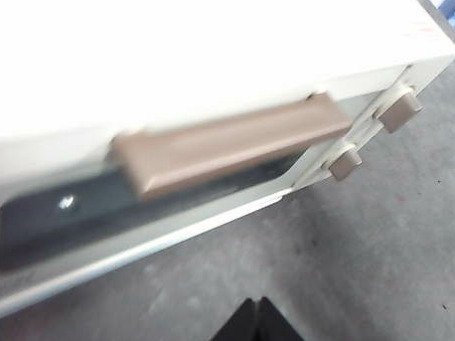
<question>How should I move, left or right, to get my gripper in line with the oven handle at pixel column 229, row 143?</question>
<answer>left</answer>
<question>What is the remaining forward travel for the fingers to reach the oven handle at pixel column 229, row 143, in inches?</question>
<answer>4</answer>
